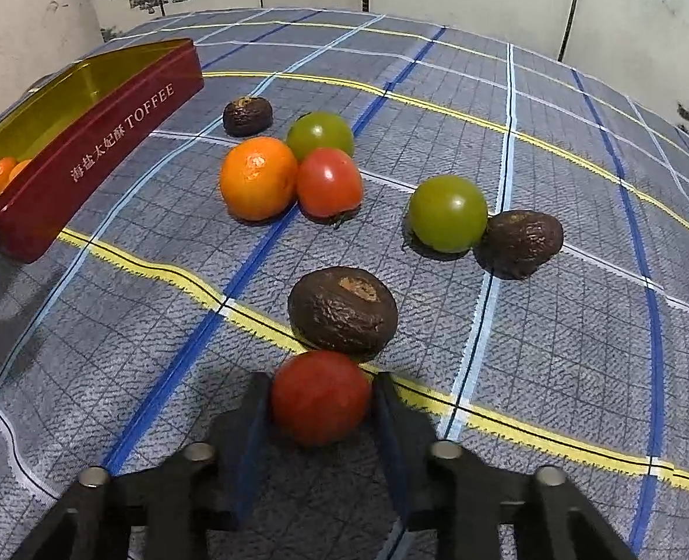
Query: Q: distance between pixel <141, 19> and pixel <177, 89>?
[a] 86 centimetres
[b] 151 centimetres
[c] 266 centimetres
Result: [b]
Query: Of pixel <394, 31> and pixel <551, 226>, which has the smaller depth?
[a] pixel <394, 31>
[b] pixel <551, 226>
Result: [b]
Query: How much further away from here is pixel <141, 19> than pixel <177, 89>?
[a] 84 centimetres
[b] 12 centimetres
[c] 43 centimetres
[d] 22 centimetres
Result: [a]
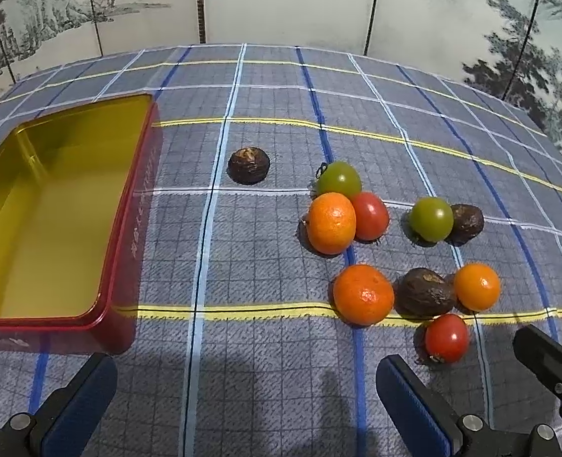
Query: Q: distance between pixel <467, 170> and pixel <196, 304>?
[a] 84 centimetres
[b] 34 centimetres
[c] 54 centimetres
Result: [b]
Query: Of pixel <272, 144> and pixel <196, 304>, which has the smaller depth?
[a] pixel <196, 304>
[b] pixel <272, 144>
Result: [a]
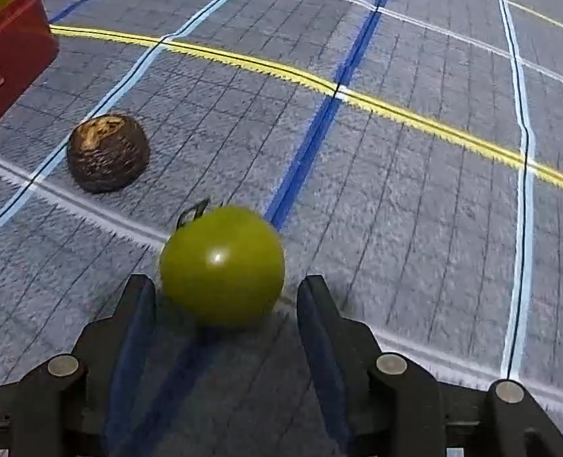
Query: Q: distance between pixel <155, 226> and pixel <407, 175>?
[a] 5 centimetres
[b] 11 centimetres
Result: [b]
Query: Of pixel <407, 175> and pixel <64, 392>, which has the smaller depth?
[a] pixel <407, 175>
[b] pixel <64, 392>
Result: [b]
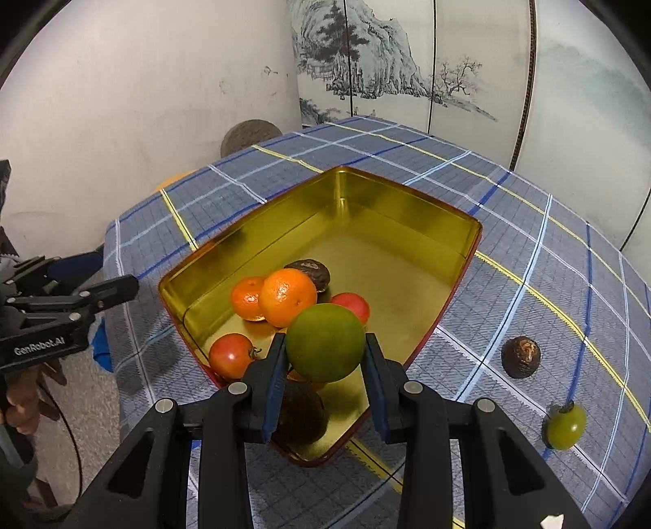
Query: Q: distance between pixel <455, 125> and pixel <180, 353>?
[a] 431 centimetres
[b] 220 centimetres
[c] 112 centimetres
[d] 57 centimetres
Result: [c]
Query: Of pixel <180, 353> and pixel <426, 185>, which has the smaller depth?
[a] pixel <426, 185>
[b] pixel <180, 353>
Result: [b]
